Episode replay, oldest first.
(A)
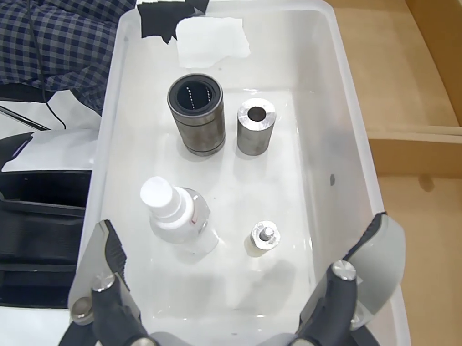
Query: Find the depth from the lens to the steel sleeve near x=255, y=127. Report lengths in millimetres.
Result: 209 mm
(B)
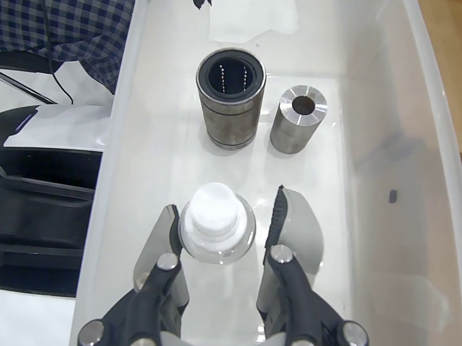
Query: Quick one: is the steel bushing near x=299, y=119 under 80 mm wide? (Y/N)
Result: Y
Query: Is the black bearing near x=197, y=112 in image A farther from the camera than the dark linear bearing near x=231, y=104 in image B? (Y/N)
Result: Y
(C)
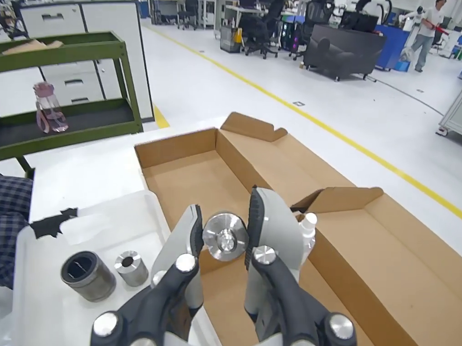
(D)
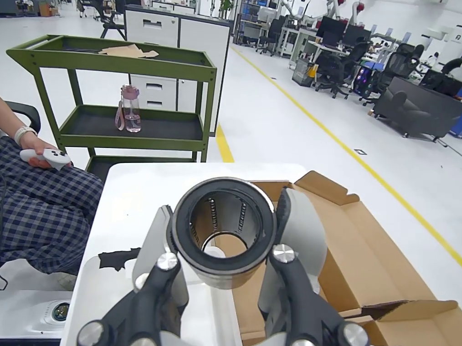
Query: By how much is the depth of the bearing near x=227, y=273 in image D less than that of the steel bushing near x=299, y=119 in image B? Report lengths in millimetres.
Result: 73 mm
